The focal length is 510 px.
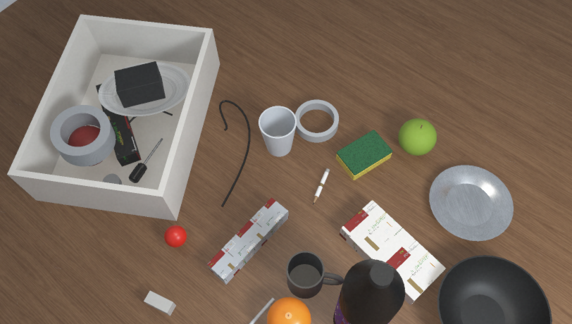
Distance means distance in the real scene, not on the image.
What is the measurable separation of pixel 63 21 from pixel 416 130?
907 millimetres

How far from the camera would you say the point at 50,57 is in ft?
4.057

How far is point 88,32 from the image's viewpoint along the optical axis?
1159 mm

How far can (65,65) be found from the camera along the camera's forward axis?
1.081 metres

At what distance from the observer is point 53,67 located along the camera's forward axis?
122.1 cm

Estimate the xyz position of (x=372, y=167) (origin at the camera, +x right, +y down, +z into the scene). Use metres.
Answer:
(0.181, 0.013, 1.071)

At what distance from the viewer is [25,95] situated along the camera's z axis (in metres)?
1.186

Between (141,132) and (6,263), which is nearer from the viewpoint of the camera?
(6,263)

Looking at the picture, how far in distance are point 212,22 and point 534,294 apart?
92.5cm

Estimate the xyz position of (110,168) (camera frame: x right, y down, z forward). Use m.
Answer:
(-0.372, 0.014, 1.088)

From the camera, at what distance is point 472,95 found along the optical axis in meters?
1.158

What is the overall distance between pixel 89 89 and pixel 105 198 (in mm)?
329

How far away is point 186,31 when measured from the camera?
1112mm

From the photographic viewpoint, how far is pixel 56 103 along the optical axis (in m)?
1.068

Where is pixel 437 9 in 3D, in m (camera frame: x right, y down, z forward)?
(0.377, -0.378, 1.280)

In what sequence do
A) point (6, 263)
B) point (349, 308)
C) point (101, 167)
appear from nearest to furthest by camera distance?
1. point (349, 308)
2. point (6, 263)
3. point (101, 167)

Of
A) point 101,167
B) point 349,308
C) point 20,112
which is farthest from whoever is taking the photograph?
point 20,112

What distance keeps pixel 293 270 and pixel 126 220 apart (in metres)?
0.352

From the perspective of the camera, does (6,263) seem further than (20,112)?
No

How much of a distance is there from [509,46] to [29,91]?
1.130 m

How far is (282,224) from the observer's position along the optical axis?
40.21 inches

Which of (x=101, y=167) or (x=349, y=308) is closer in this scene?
(x=349, y=308)

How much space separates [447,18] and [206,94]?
621 millimetres
